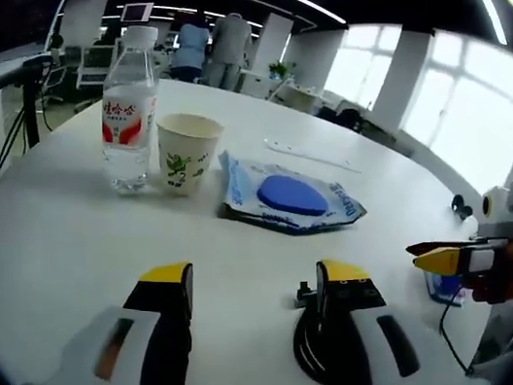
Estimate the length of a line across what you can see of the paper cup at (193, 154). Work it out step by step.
Physical size ~ 6.1 cm
Endpoints: (158, 154), (214, 154)
Apparent size = 214 - 158 = 56 px
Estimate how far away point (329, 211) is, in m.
0.292
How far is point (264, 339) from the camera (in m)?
0.124
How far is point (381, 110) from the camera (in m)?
2.614
